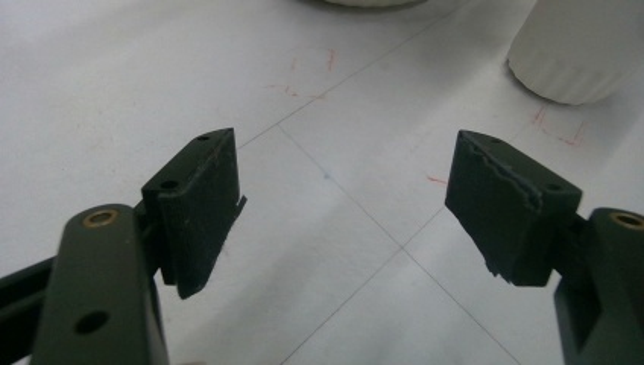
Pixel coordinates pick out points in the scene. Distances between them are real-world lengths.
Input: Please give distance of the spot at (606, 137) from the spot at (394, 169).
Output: approximately 4.9 in
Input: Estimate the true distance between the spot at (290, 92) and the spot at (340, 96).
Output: approximately 1.2 in
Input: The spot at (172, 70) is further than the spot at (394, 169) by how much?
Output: approximately 1.1 in
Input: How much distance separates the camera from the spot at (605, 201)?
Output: approximately 6.5 in
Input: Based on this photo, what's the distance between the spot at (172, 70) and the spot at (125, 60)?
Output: approximately 1.3 in
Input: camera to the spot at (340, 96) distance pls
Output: approximately 7.6 in
